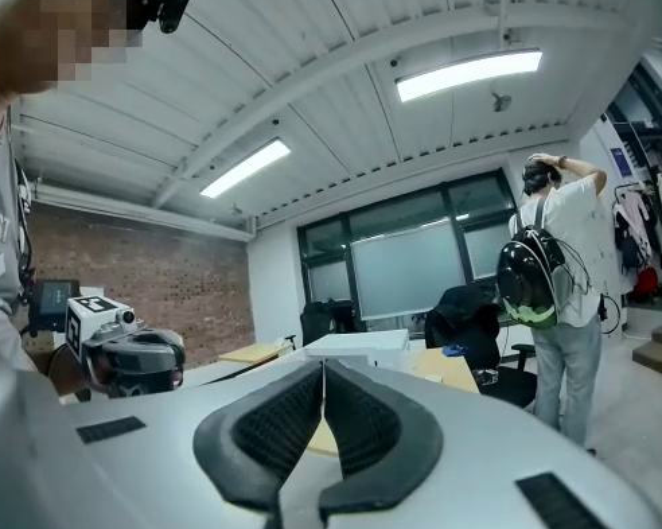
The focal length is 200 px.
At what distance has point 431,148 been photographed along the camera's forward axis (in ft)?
7.978

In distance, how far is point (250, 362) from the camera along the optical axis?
172.2cm

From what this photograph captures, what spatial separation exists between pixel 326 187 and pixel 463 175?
2.150 metres

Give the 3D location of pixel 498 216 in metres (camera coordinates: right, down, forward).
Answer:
(2.447, -0.702, 2.475)

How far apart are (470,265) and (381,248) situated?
1371 mm

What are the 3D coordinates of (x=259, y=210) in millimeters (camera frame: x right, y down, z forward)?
(-1330, -1000, 3580)

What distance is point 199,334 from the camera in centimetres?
282.1

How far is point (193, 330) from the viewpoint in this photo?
2.736m

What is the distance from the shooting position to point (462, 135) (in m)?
2.156

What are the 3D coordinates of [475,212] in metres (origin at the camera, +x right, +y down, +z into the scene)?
(2.168, -0.781, 2.657)

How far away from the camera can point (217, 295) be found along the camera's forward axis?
3.261 m

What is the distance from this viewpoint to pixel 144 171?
1.807m

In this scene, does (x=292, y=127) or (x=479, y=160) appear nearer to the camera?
(x=292, y=127)

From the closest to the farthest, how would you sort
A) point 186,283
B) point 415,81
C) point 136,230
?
point 415,81 → point 136,230 → point 186,283

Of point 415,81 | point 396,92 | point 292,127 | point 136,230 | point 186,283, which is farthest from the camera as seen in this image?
point 186,283

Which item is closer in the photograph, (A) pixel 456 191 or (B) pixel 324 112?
(B) pixel 324 112

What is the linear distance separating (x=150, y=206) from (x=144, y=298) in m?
1.347

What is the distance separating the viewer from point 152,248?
7.814 feet

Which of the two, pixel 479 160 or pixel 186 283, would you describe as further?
pixel 186 283

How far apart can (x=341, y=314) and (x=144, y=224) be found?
134.05 inches

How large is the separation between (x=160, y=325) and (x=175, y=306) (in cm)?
35.9

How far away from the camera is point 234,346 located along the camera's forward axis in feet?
11.047

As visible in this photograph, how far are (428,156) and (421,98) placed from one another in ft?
3.514
